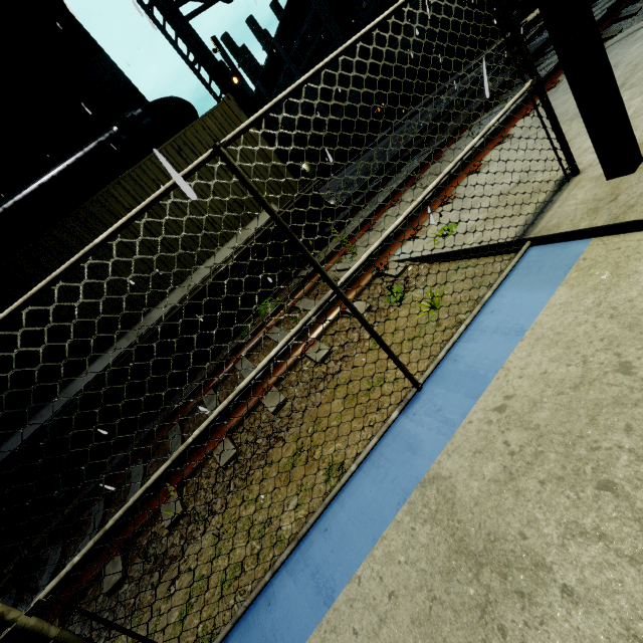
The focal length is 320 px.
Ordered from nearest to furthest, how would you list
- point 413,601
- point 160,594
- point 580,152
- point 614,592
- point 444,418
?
point 614,592, point 413,601, point 444,418, point 160,594, point 580,152

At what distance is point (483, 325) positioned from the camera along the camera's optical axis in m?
2.51

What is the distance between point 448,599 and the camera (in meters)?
1.39

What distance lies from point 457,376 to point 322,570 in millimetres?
1501

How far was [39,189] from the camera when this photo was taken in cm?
881

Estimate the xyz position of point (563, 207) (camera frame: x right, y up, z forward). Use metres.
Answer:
(2.08, 0.98, 2.77)

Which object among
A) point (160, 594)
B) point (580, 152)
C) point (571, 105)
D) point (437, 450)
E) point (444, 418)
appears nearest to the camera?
point (437, 450)

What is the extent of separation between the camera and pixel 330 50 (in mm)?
32219

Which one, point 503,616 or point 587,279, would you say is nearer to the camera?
point 503,616

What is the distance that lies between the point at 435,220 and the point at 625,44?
387cm

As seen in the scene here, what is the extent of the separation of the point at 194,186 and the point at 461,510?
26.0 feet

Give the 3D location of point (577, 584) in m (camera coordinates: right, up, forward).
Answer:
(0.94, -0.96, 1.18)

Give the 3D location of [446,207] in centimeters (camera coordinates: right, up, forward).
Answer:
(182, 166, 468)

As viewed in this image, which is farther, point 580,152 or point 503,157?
point 503,157

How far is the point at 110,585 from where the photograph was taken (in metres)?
3.15

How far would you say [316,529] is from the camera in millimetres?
2125

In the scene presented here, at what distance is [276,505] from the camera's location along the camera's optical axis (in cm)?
263

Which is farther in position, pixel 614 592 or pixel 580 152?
pixel 580 152

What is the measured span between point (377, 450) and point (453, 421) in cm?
58

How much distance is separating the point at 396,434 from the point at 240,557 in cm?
155

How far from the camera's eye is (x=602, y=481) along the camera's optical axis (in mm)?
1342

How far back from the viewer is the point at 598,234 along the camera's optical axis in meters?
2.37

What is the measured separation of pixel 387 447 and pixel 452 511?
64 centimetres
